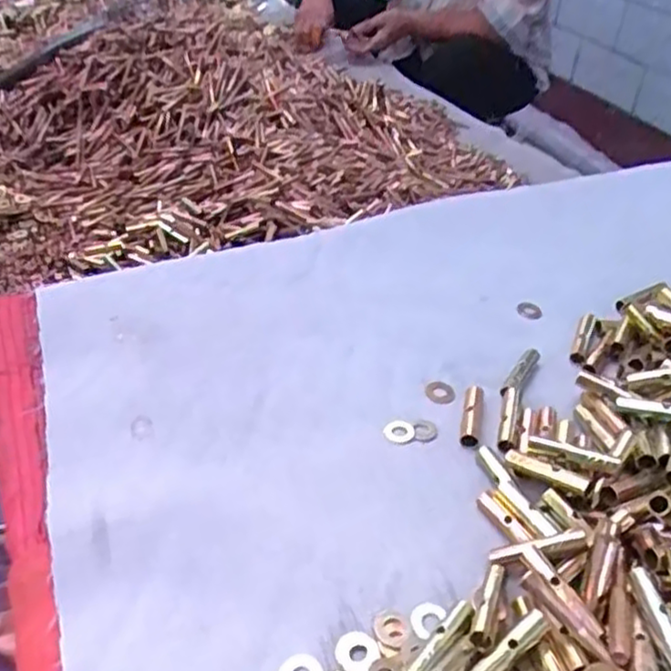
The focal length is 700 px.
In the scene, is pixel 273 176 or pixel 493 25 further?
pixel 493 25

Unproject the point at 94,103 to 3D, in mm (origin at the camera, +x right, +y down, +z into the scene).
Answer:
(-373, -359, 1084)

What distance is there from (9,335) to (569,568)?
0.329 metres

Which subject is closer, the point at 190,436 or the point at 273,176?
the point at 190,436

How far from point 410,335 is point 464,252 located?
11.0 centimetres

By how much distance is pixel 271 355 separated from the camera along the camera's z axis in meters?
0.429

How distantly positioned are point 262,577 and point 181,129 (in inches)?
32.59

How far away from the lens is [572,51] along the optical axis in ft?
7.200

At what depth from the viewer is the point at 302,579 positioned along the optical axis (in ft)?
1.010

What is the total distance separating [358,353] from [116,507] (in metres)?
0.175

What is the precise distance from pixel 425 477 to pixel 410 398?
5.8 cm

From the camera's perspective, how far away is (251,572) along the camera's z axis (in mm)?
307

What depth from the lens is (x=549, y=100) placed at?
2.337 meters

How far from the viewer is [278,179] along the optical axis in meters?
0.858

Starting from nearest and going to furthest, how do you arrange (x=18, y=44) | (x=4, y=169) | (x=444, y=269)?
(x=444, y=269)
(x=4, y=169)
(x=18, y=44)

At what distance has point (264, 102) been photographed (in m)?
1.023

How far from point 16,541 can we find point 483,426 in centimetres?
23.6

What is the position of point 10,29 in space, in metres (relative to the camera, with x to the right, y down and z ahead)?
(-0.659, -0.620, 1.423)

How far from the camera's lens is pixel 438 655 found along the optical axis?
0.901 feet

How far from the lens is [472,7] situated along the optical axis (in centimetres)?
169.1

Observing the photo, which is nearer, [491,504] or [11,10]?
[491,504]

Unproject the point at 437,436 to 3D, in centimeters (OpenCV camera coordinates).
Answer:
(5.5, 5.4, 37.9)

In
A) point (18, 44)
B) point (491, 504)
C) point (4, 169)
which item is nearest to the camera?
point (491, 504)
